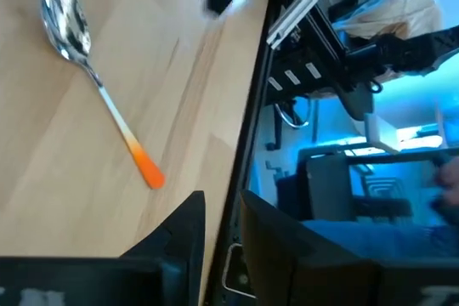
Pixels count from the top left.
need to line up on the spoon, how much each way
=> 107 mm to the left, then 82 mm up.
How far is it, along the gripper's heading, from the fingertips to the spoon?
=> 127 mm.
